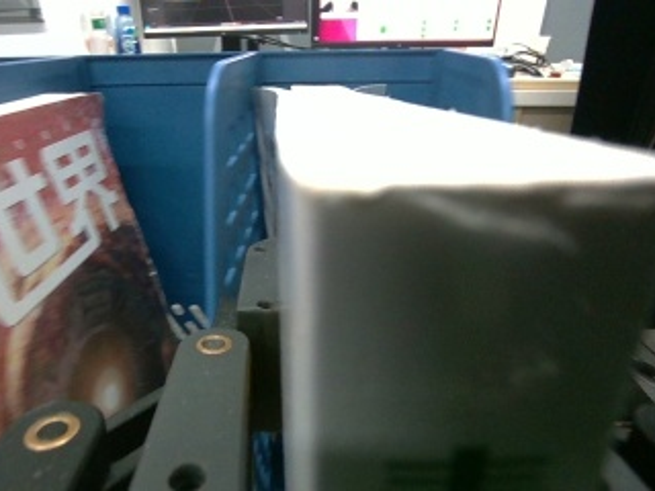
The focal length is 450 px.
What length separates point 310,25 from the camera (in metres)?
1.518

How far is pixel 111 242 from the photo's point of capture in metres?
0.172

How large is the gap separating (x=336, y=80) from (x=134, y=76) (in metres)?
0.094

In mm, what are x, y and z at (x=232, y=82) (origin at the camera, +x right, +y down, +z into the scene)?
(-32, -54, 146)

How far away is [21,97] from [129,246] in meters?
0.070

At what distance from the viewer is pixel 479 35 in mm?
1485

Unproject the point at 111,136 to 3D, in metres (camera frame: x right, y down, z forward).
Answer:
(-0.106, -0.054, 0.209)

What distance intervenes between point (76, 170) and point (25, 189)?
0.030 m

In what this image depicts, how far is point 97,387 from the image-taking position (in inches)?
5.89

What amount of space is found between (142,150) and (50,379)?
0.401 feet

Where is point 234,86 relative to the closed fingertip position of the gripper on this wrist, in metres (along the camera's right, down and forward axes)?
(-0.031, -0.061, 0.038)

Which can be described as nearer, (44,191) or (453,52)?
(44,191)

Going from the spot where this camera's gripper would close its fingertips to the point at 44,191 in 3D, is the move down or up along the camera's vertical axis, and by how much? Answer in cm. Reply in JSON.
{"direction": "up", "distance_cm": 2.4}

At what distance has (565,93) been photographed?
4.075 ft

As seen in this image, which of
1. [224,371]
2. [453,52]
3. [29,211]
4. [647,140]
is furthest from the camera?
[647,140]

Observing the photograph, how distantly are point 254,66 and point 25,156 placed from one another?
9.7cm

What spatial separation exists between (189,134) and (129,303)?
0.085 m

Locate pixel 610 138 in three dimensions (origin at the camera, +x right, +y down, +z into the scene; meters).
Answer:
(0.597, -0.228, 0.994)

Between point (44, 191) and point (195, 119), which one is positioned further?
point (195, 119)

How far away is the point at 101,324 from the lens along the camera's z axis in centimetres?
15.7

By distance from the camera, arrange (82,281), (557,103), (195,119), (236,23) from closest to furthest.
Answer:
1. (82,281)
2. (195,119)
3. (557,103)
4. (236,23)

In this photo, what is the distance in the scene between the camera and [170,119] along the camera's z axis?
0.206 m

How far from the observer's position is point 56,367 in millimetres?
130

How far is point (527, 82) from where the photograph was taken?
4.096ft

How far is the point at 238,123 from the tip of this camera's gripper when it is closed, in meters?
0.075

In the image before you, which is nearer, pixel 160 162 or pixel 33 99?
pixel 33 99

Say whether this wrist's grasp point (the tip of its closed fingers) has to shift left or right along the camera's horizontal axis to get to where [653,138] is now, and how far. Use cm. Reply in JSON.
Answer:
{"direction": "right", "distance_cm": 64.9}
